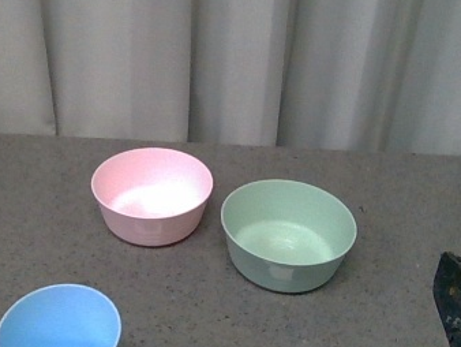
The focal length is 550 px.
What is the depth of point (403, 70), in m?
0.672
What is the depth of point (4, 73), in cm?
65.8
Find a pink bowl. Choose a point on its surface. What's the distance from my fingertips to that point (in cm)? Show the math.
Where the fingertips would meet: at (198, 266), depth ≈ 10.0 cm
Pink bowl: at (150, 191), depth ≈ 58.6 cm
Forward = object depth − fingertip depth = 58.6 − 10.0 = 48.6 cm
Right of the fingertips ≈ -1.4 cm
Down from the fingertips ≈ 2.9 cm
Distance = √(forward² + right² + down²) = √(48.6² + (-1.4)² + 2.9²) = 48.7 cm
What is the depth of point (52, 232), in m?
0.538
